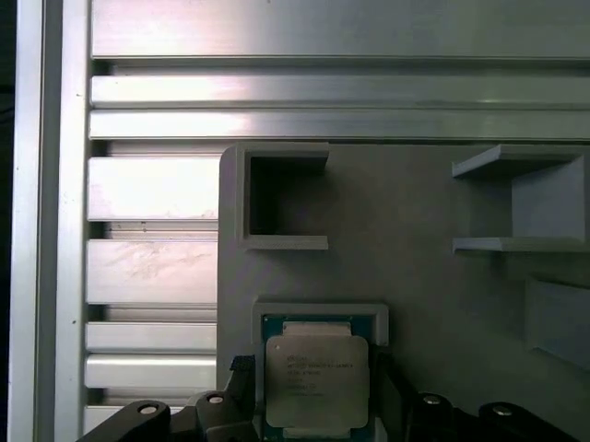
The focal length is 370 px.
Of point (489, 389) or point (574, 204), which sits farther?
point (489, 389)

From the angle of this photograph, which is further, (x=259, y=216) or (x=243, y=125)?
(x=243, y=125)

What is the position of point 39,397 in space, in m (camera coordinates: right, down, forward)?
(-0.122, 0.083, 0.174)

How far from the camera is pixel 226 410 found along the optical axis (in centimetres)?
10.4

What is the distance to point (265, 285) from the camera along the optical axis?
6.55 inches

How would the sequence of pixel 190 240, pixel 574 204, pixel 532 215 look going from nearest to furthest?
pixel 574 204 < pixel 532 215 < pixel 190 240

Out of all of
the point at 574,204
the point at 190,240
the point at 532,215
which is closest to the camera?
the point at 574,204

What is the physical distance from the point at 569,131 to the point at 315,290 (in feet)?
0.474

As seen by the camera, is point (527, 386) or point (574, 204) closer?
point (574, 204)

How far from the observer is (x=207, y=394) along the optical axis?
114 millimetres

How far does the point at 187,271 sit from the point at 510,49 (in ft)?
0.623

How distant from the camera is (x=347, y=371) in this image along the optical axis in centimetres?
14.7

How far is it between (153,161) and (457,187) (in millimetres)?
144

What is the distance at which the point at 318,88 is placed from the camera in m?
0.177

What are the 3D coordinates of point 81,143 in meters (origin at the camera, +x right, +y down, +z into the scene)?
(-0.103, -0.040, 0.177)

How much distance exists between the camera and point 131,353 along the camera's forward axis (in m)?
0.175

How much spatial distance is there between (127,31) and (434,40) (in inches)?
5.92

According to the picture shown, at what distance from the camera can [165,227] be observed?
0.177 meters

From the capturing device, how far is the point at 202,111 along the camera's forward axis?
177 mm

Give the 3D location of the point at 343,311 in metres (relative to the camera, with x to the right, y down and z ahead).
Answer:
(0.021, 0.037, 0.155)

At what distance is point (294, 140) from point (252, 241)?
0.226 feet

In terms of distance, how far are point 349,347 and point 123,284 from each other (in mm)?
110

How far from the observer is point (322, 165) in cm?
14.9
